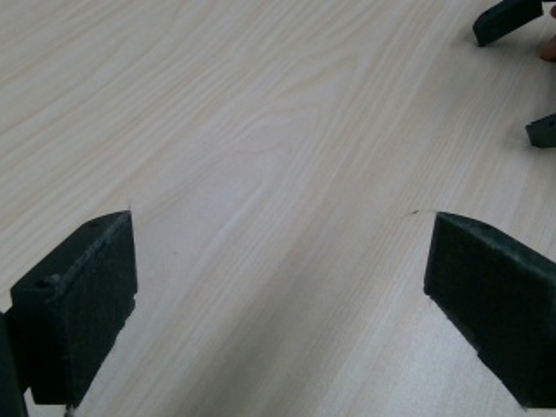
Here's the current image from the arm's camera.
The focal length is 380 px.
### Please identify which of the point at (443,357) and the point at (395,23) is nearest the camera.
Of the point at (443,357) and the point at (395,23), the one in front from the camera's view is the point at (443,357).

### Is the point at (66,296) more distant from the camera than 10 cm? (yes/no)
No.

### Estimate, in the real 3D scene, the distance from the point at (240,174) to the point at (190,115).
The distance separating the point at (240,174) and the point at (190,115) is roughly 5.3 cm.

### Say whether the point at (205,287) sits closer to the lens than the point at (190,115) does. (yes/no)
Yes.

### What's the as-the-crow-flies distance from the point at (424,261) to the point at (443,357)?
Going straight from the point at (424,261) to the point at (443,357) covers 4.6 cm.

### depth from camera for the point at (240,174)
The camera is separated from the point at (240,174) by 21.0 cm.

